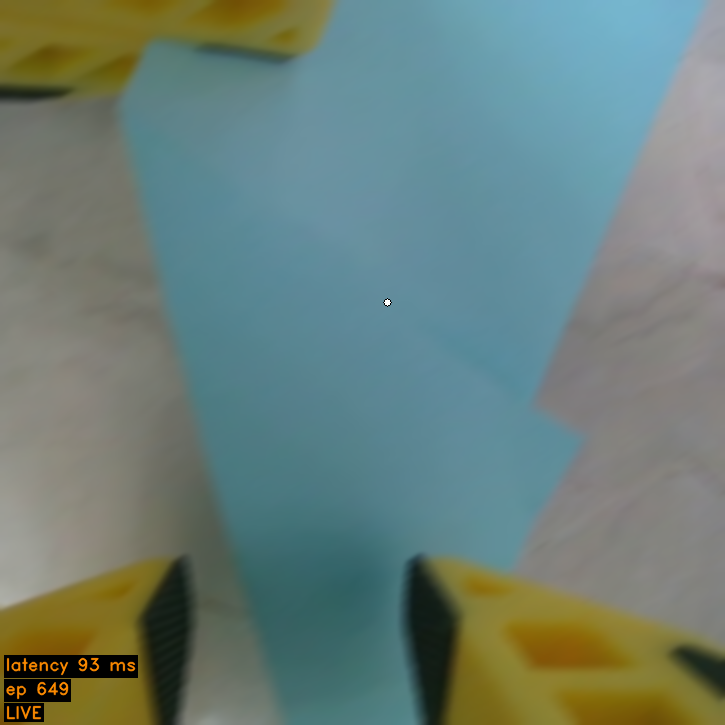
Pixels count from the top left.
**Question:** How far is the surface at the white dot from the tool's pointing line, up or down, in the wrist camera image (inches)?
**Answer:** Relative to where the jaws point in the wrist view, the surface at the white dot is 1.1 in up.

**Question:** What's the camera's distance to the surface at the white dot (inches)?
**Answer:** From where the picture was taken, the surface at the white dot is about 5.1 in away.

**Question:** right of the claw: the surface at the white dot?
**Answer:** yes

